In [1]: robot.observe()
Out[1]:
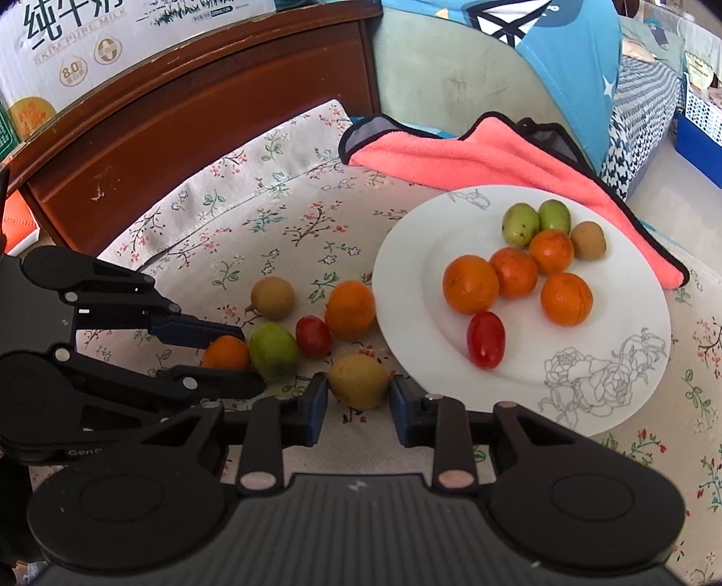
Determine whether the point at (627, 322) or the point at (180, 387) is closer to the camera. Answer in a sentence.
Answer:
The nearer one is the point at (180, 387).
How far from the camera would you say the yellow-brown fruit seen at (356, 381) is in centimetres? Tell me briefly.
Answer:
About 14.2 centimetres.
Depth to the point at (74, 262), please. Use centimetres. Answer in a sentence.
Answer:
I'd estimate 14.2 centimetres.
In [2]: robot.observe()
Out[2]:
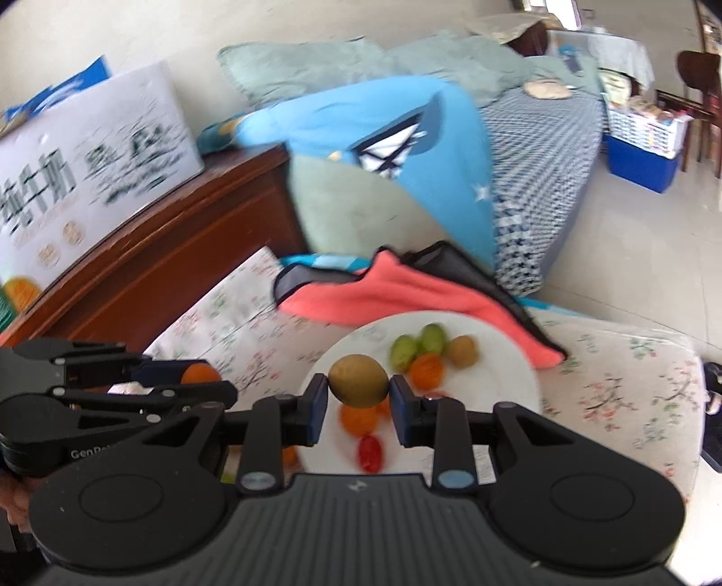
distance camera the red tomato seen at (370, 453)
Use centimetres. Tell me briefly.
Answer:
Roughly 22.5 centimetres from the viewpoint.
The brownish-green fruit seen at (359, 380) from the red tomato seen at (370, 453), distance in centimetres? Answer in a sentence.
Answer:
My estimate is 11.4 centimetres.
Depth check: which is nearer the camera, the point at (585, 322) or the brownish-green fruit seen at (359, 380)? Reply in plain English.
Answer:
The brownish-green fruit seen at (359, 380), by the look of it.
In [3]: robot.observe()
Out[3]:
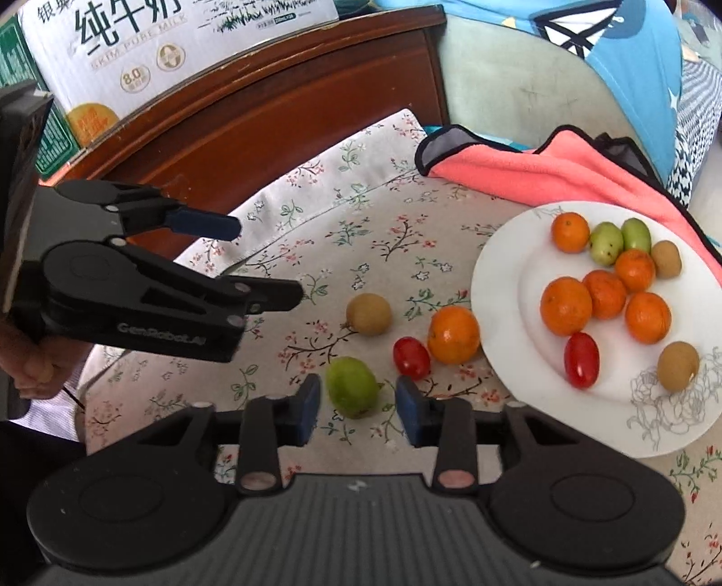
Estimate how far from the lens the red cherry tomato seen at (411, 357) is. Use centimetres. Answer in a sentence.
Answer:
It's about 18.1 centimetres away.
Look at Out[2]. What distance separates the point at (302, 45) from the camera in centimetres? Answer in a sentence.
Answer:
That's 73.8 centimetres.
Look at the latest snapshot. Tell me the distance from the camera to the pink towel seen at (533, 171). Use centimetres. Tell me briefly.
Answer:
Maybe 25.0 centimetres.
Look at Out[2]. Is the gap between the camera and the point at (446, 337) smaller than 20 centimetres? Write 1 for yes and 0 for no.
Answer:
0
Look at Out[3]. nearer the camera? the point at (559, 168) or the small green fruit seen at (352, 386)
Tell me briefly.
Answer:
the small green fruit seen at (352, 386)
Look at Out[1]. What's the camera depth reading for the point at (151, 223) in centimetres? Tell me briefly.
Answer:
28.4 centimetres.
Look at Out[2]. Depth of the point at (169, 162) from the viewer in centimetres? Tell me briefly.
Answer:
Approximately 39.9 centimetres.
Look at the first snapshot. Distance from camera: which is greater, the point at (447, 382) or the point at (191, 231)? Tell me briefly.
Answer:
the point at (191, 231)
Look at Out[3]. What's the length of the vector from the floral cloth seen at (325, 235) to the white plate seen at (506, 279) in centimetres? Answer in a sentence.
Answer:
They're about 16.7 centimetres apart.
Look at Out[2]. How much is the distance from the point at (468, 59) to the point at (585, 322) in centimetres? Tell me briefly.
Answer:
Looks like 125.8 centimetres.
